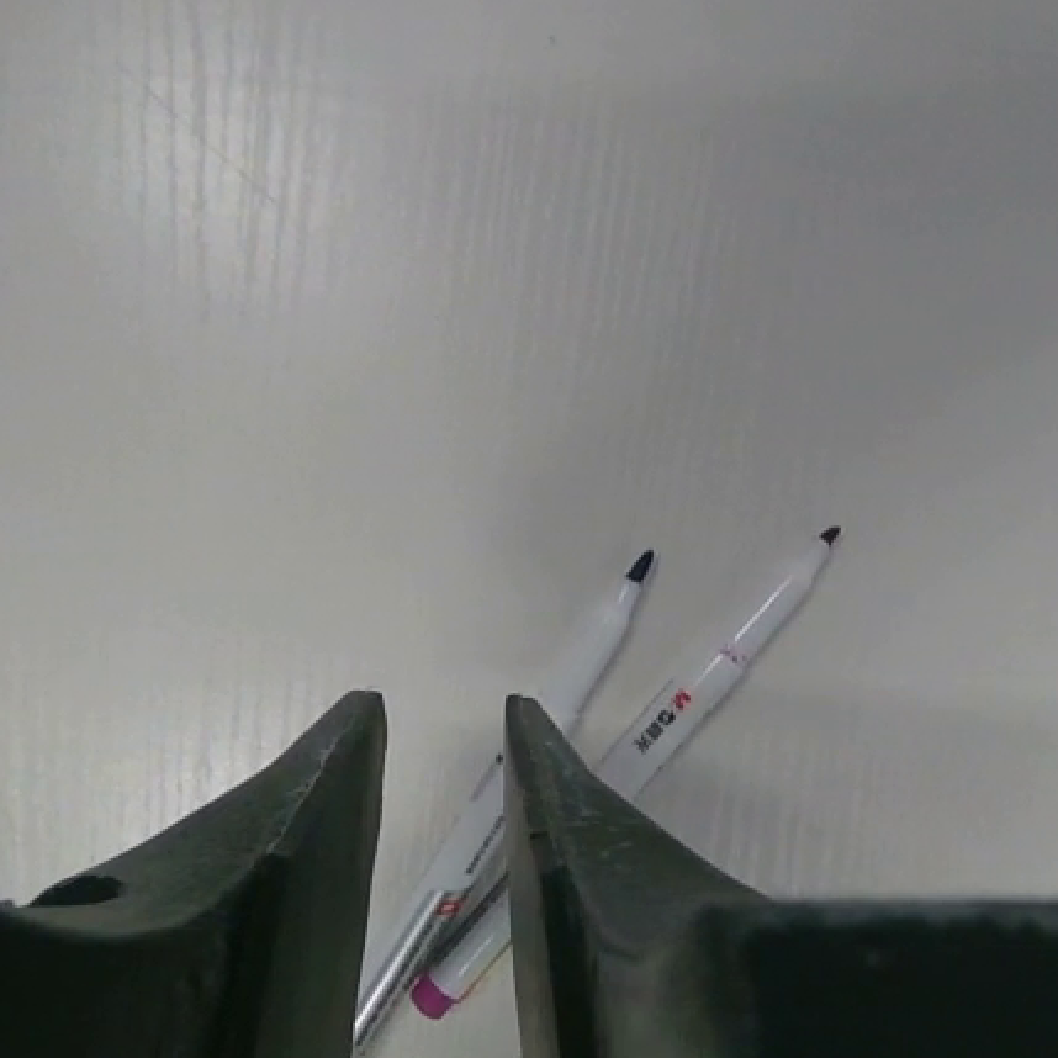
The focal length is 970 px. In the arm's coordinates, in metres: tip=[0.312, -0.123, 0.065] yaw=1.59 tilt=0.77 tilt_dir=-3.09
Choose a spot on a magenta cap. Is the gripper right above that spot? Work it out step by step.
Magenta cap: at (430, 1000)
Where the gripper would land: (497, 662)
Offset right in the picture ≈ -0.014 m
Offset up in the picture ≈ -0.076 m
Picture right, in the arm's axes = (cos(yaw), sin(yaw)) = (cos(1.59), sin(1.59)) = (-0.019, 1.000)
Picture up, in the arm's axes = (-sin(yaw), cos(yaw)) = (-1.000, -0.019)
Move = offset right × picture right + offset up × picture up = -0.014 × (-0.019, 1.000) + (-0.076) × (-1.000, -0.019) = (0.076, -0.013) m
New position = tip + move = (0.312, -0.123) + (0.076, -0.013) = (0.388, -0.136) m
Distance to move = √(0.076² + (-0.013)²) = 0.077 m
Lined up (within 0.02 m)? 0.077 ≥ 0.02, so no
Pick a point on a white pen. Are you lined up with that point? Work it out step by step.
White pen: at (689, 701)
Where the gripper would land: (497, 662)
Offset right in the picture ≈ 0.040 m
Offset up in the picture ≈ -0.008 m
Picture right, in the arm's axes = (cos(yaw), sin(yaw)) = (cos(1.59), sin(1.59)) = (-0.019, 1.000)
Picture up, in the arm's axes = (-sin(yaw), cos(yaw)) = (-1.000, -0.019)
Move = offset right × picture right + offset up × picture up = 0.040 × (-0.019, 1.000) + (-0.008) × (-1.000, -0.019) = (0.007, 0.040) m
New position = tip + move = (0.312, -0.123) + (0.007, 0.040) = (0.319, -0.083) m
Distance to move = √(0.007² + 0.040²) = 0.041 m
Lined up (within 0.02 m)? 0.041 ≥ 0.02, so no
